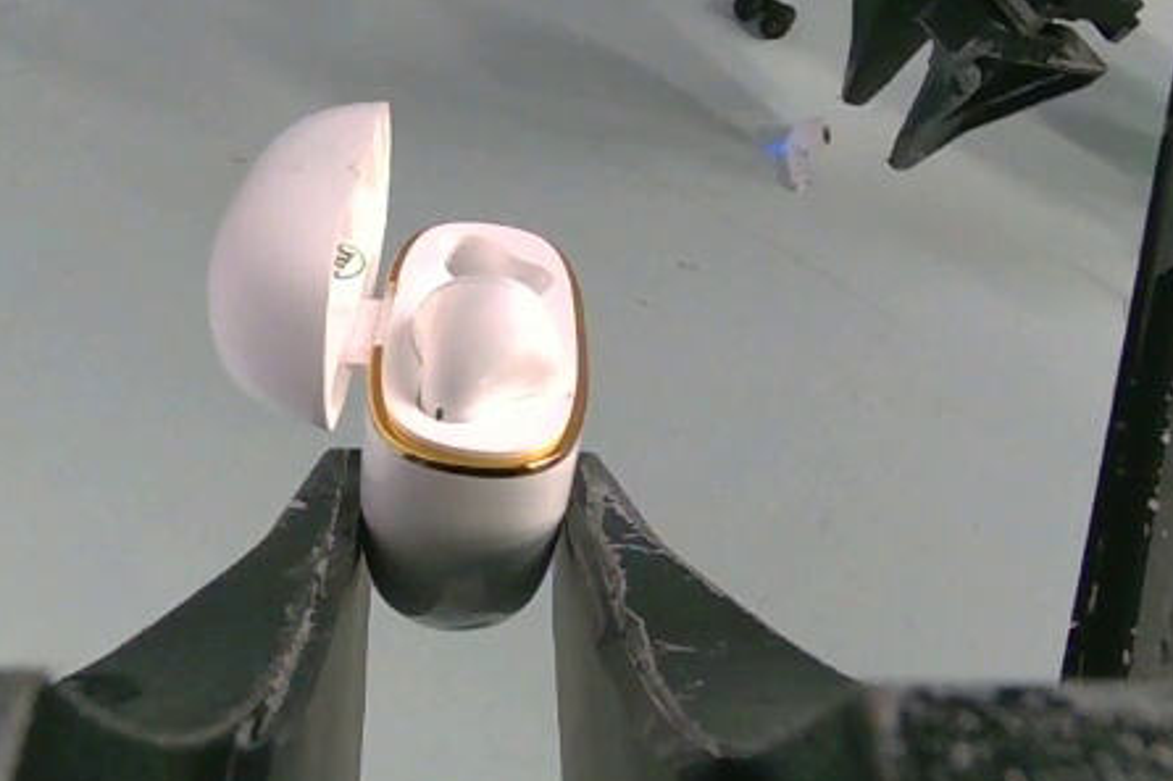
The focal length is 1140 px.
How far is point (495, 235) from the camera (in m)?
0.124
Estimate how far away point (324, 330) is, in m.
0.107
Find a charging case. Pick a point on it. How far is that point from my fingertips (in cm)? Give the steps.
Where the fingertips would meet: pixel (474, 481), depth: about 14.9 cm
Charging case: pixel (451, 322), depth: about 11.1 cm
Ahead = object depth - fingertip depth = 11.1 - 14.9 = -3.8 cm
Right of the fingertips: about -0.2 cm
Down from the fingertips: about -2.0 cm
Total distance = sqrt(ahead^2 + right^2 + down^2) = sqrt((-3.8)^2 + (-0.2)^2 + (-2.0)^2) = 4.3 cm
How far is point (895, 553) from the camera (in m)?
0.405
